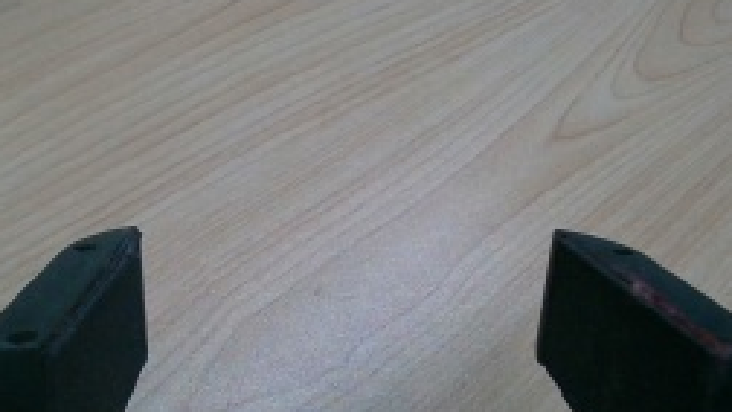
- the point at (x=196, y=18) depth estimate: 22.7 cm
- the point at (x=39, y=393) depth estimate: 6.2 cm
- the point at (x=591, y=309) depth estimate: 9.0 cm
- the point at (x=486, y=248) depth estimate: 16.0 cm
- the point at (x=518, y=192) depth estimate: 17.4 cm
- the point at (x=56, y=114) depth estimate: 18.4 cm
